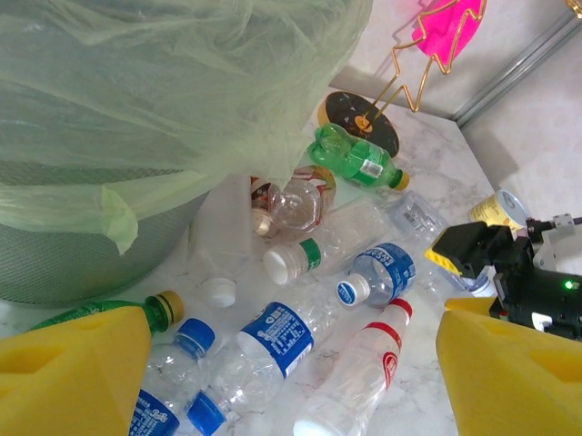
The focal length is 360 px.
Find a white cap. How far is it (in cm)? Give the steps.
Location: (219, 290)
Endpoints: (204, 292), (235, 292)
Size in pixels = 235 − 204 = 31 px
Physical size ≈ 2.7 cm
Depth = focal length × physical size / size in pixels = 360 × 2.7 / 31 = 31.4 cm
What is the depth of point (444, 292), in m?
0.508
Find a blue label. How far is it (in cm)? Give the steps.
Location: (282, 331)
Endpoints: (262, 314), (302, 358)
Size in pixels = √((302 − 262)² + (358 − 314)²) = 59 px
Physical size ≈ 5.1 cm
Depth = focal length × physical size / size in pixels = 360 × 5.1 / 59 = 31.1 cm
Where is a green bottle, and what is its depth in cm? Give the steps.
Location: (350, 156)
Endpoints: (350, 180), (370, 142)
Size in pixels = √((370 − 350)² + (180 − 142)²) = 43 px
Physical size ≈ 6.0 cm
Depth = focal length × physical size / size in pixels = 360 × 6.0 / 43 = 50.2 cm
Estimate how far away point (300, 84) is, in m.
0.132
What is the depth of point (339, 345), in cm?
38.6
